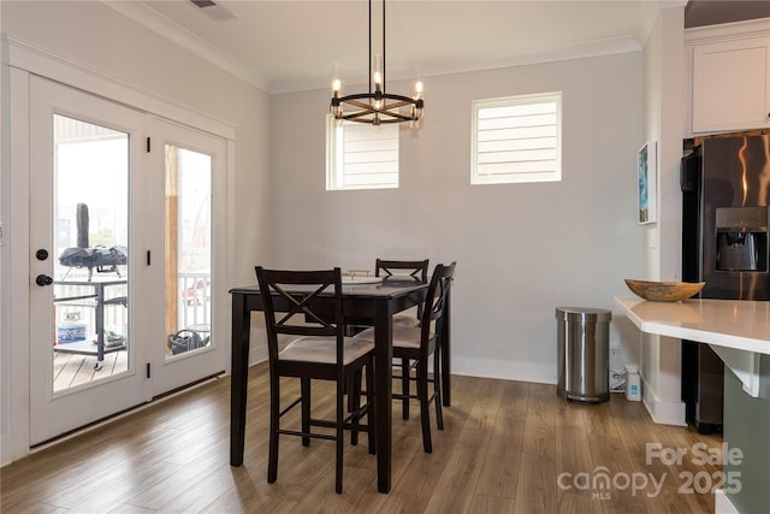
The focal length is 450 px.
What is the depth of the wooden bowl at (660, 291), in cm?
181.5
